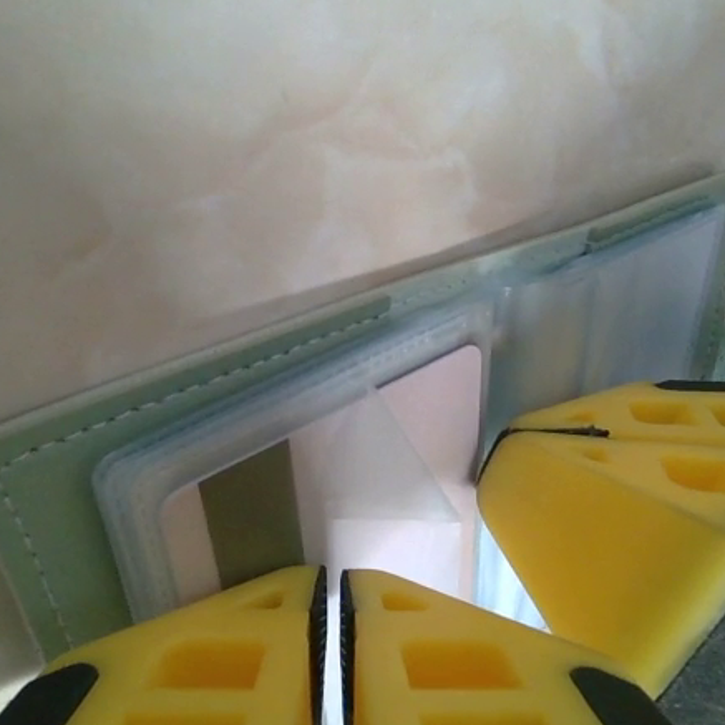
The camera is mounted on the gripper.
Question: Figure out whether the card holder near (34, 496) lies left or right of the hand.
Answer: Left

